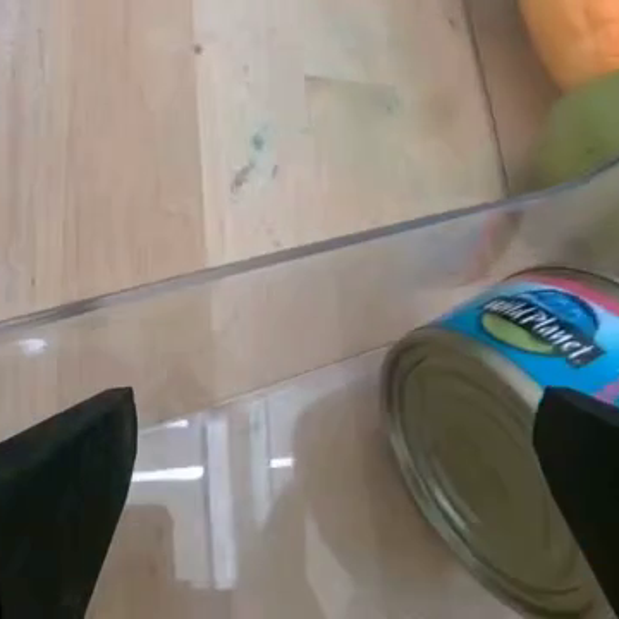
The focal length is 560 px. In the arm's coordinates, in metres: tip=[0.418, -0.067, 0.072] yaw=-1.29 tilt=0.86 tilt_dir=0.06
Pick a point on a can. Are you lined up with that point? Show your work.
Can: pixel (484, 439)
Going straight down, the gripper lands at: (254, 474)
Error right in the picture: about 0.047 m
Error up in the picture: about 0.001 m
Picture right, in the arm's axes = (cos(yaw), sin(yaw)) = (cos(-1.29), sin(-1.29)) = (0.277, -0.961)
Picture up, in the arm's axes = (-sin(yaw), cos(yaw)) = (0.961, 0.277)
Move = error right * picture right + error up * picture up = 0.047 * (0.277, -0.961) + 0.001 * (0.961, 0.277) = (0.014, -0.045) m
New position = tip + move = (0.418, -0.067) + (0.014, -0.045) = (0.432, -0.112) m
Length of the move = sqrt(0.014^2 + (-0.045)^2) = 0.047 m
Lined up (within 0.02 m)? 0.047 >= 0.02, so no
